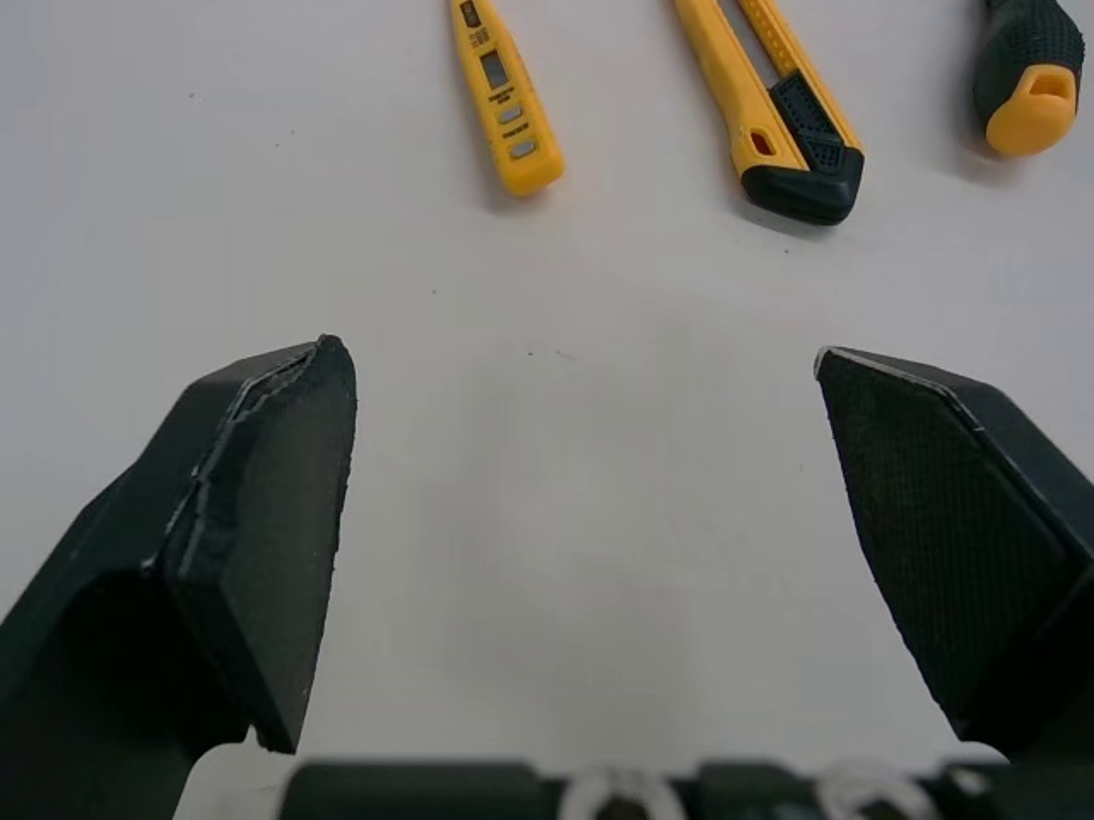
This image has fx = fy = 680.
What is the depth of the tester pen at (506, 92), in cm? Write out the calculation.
Real size ≈ 1.8 cm
Endpoints: (474, 103), (532, 84)
Apparent size = √((532 - 474)² + (103 - 84)²) = 61 px
Depth = focal length · real size / apparent size = 680 · 1.8 / 61 = 20.1 cm
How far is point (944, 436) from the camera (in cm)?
6.9
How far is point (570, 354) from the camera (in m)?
0.163
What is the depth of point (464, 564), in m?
0.137
